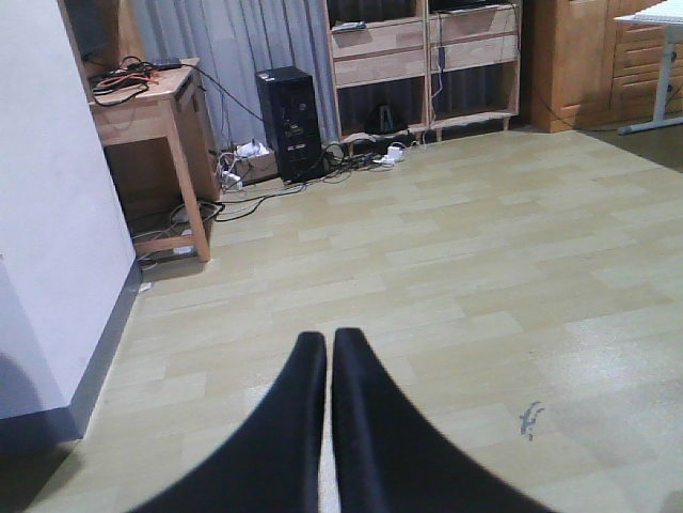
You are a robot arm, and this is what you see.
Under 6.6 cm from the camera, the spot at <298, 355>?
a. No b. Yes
a.

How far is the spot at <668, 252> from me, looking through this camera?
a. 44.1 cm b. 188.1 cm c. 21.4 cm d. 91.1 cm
b.

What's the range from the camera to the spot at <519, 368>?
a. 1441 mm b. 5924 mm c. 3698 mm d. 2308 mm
a.

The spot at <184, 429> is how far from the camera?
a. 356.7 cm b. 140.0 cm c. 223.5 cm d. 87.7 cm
b.

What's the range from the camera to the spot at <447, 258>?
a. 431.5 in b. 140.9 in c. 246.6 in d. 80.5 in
d.

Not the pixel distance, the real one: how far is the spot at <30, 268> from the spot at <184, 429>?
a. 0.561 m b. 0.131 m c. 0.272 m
a.

